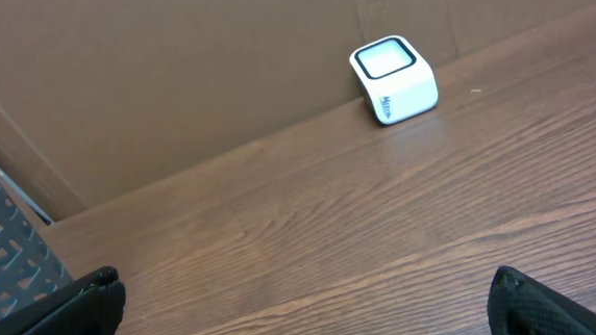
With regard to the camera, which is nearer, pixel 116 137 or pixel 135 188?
pixel 116 137

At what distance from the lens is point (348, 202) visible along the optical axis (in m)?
0.385

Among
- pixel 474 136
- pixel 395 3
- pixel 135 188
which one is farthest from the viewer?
pixel 135 188

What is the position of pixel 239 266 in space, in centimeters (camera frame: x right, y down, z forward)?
(-6.4, 10.8, 36.4)

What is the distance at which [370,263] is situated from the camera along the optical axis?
0.995 ft

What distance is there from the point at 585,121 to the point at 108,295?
0.441 metres

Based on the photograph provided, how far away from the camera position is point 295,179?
1.537ft

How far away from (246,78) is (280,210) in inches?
11.32

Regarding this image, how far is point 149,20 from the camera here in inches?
21.37

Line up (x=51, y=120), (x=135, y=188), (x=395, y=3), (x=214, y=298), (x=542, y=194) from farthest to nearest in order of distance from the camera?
(x=135, y=188)
(x=51, y=120)
(x=395, y=3)
(x=214, y=298)
(x=542, y=194)

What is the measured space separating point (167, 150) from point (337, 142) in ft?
1.162

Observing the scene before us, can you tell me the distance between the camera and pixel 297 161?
505 mm

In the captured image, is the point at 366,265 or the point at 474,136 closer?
the point at 366,265

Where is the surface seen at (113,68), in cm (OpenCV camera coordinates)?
(-32.3, -17.4, 57.9)

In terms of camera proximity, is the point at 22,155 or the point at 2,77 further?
the point at 22,155

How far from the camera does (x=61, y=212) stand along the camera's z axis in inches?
29.03

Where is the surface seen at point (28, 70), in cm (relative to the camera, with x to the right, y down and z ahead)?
(-47.1, -17.0, 57.4)

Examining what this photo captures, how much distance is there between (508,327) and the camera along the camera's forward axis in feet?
0.258

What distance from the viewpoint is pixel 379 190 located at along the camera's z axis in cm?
38.0

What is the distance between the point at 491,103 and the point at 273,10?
35.2cm

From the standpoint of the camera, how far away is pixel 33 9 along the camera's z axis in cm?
52.6

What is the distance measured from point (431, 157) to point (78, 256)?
0.537m

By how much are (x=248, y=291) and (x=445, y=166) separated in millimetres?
246
